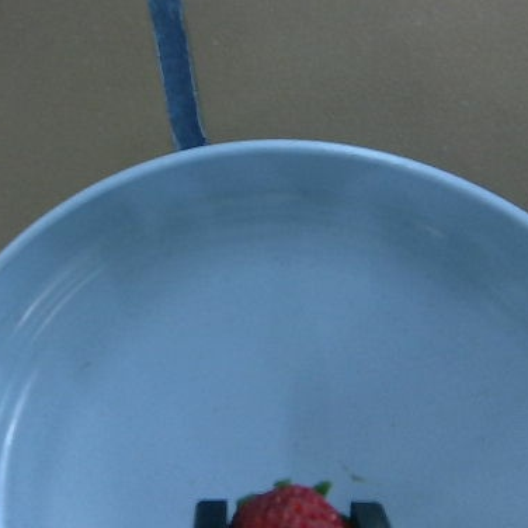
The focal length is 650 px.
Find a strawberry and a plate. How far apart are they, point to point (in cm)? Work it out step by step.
Strawberry: pixel (291, 506), depth ≈ 14.3 cm
Plate: pixel (240, 316), depth ≈ 17.4 cm
Gap in the image plane ≈ 3.7 cm
Depth gap = 17.4 - 14.3 = 3.1 cm
Distance = sqrt(gap in the image plane^2 + depth gap^2) = sqrt(3.7^2 + 3.1^2) = 4.8 cm
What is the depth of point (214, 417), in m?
0.174
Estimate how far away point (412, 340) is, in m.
0.165
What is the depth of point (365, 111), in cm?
17.7
